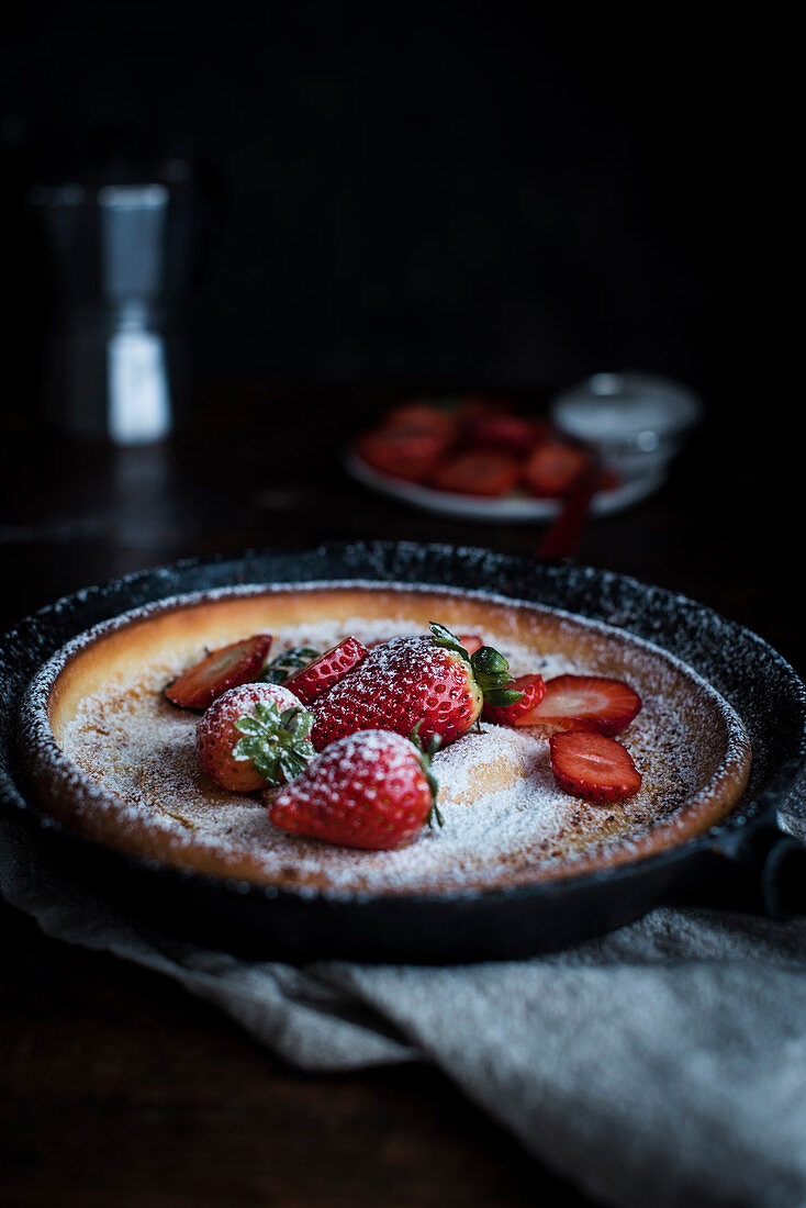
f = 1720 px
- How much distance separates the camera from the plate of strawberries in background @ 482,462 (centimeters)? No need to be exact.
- 83cm
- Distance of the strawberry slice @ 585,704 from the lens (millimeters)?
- 513mm
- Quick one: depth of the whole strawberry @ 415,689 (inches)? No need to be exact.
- 19in
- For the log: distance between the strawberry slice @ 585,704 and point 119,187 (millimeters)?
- 473mm
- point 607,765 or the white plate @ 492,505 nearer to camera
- point 607,765
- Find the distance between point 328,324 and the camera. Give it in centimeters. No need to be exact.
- 116cm
